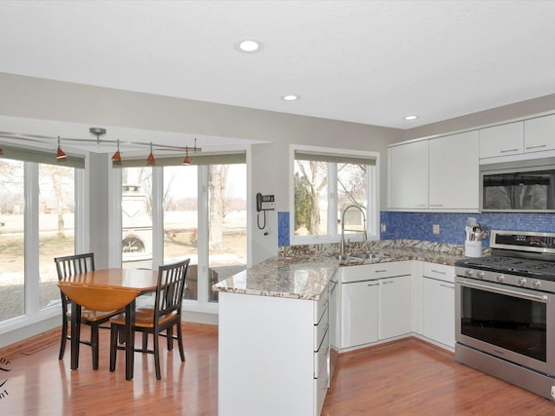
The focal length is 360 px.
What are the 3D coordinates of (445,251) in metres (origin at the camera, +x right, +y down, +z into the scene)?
(1.82, 0.48, 4.01)

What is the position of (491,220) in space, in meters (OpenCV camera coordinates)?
(2.07, 0.12, 3.60)

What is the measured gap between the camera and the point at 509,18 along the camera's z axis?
6.10 ft

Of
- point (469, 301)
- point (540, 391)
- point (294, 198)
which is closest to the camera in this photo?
point (540, 391)

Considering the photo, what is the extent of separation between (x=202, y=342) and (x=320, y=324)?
5.85ft

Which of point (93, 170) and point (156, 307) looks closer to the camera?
point (156, 307)

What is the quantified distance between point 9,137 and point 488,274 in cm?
414

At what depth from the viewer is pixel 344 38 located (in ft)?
6.70

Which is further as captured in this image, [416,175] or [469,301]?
[416,175]

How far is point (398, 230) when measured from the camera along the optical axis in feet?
14.6

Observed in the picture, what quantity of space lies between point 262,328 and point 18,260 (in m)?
2.87

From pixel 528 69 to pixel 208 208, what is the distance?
312cm

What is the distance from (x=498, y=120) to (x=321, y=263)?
2.16 metres

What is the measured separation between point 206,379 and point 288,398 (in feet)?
3.11

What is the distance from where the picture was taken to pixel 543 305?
8.70 ft

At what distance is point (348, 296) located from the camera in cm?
335

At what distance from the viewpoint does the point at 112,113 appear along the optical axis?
2.89 m

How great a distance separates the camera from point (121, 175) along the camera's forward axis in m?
4.27

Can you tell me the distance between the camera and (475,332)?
3.10m

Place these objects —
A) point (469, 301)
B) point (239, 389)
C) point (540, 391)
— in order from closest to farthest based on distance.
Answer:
point (239, 389) < point (540, 391) < point (469, 301)

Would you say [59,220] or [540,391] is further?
[59,220]

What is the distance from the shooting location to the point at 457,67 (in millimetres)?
2509

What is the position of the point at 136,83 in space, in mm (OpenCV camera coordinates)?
(-1089, -961, 2746)
